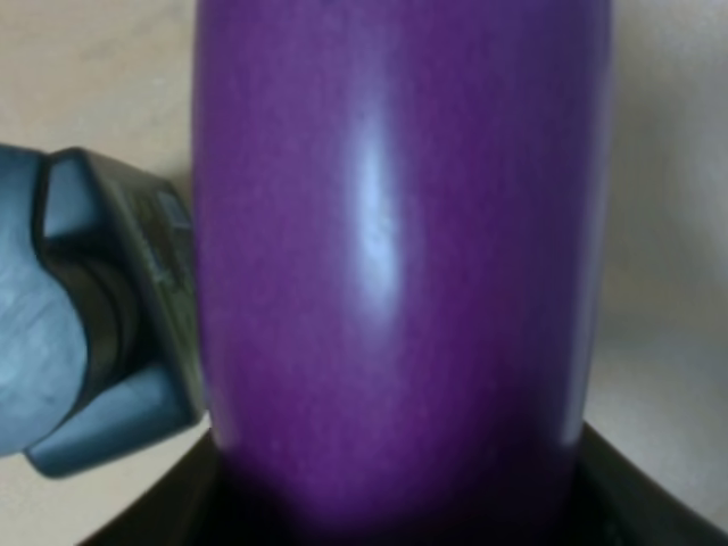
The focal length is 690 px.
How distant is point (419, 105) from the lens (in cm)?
7.0

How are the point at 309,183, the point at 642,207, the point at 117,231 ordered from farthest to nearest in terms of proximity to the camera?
the point at 642,207
the point at 117,231
the point at 309,183

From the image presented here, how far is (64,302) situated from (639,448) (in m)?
0.23

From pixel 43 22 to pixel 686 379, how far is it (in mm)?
262

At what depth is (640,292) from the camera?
261 mm

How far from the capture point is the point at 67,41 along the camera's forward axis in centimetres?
23.0

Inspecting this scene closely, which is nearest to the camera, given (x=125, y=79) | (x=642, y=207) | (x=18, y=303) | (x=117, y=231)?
(x=18, y=303)

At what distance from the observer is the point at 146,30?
0.23 m

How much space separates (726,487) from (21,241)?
0.27 m

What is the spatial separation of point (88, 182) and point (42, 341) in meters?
0.04

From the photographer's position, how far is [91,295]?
0.11 m

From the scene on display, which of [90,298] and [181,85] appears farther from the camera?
[181,85]

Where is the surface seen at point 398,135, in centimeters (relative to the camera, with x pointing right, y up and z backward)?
(0.4, 1.4, -7.0)

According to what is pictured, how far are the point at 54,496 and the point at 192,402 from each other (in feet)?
0.43

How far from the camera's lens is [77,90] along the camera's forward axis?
9.11 inches

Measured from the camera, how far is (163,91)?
234 millimetres

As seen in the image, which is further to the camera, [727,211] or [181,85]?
[727,211]

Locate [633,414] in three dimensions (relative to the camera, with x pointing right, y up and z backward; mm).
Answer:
(102, -55, -264)

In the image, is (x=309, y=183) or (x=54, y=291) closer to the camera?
(x=309, y=183)

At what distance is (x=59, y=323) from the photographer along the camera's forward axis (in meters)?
0.11

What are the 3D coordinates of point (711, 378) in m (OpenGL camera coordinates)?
(0.133, -0.042, -0.267)

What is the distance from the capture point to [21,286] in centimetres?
10.5

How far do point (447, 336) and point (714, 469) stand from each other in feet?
0.80
